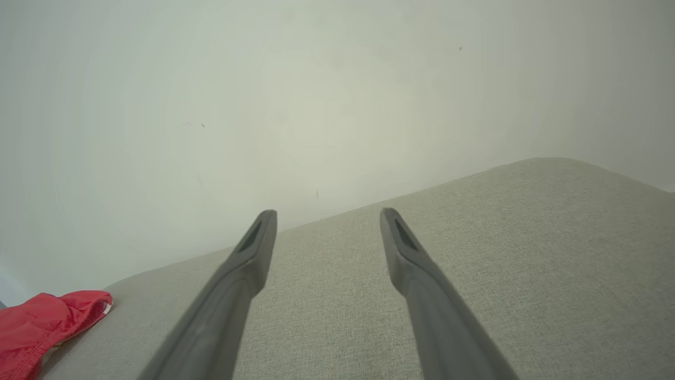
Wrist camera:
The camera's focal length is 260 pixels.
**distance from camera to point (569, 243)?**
Its depth is about 260mm.

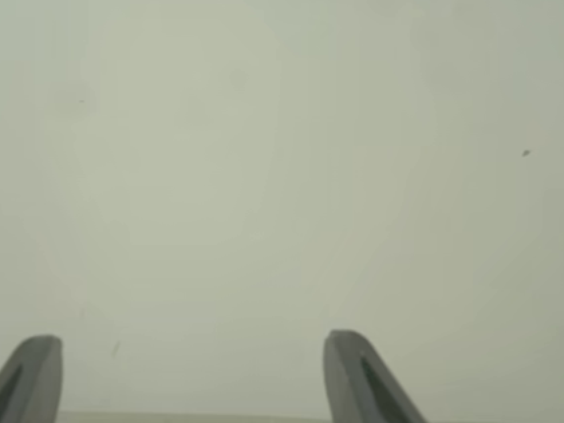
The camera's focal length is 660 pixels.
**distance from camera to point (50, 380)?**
Its depth is about 101mm.

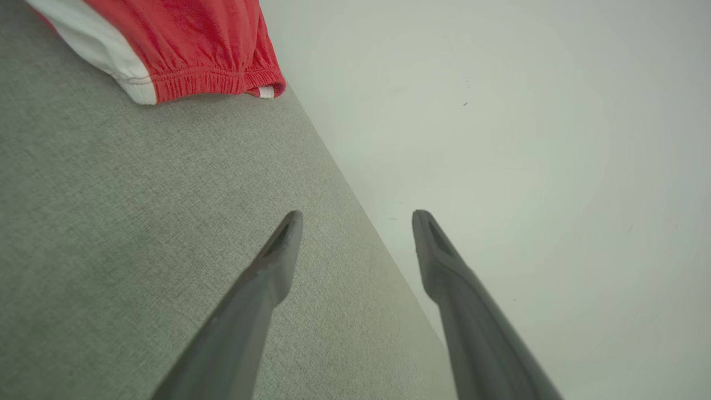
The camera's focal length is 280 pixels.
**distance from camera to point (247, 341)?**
Its depth is about 62mm.

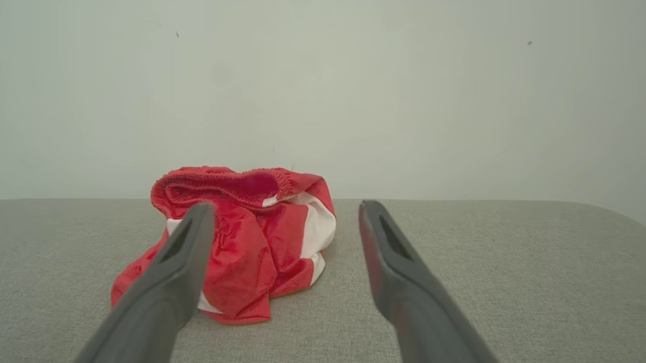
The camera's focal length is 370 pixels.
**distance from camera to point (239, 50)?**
Its depth is about 634mm.

